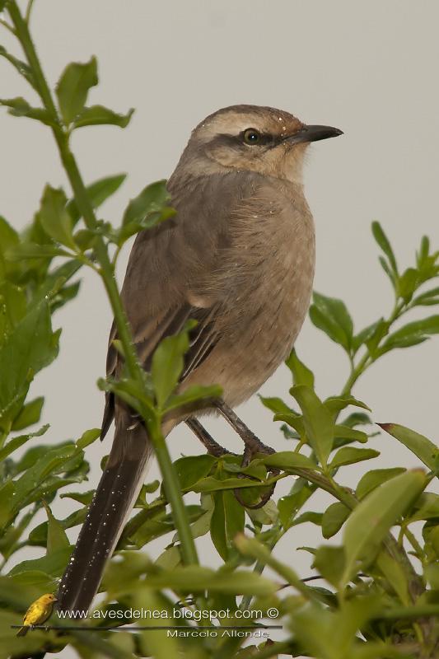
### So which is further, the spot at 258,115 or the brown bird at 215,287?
the spot at 258,115

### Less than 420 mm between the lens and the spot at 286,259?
nope

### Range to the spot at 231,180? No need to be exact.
584 mm

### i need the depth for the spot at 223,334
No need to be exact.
529 mm

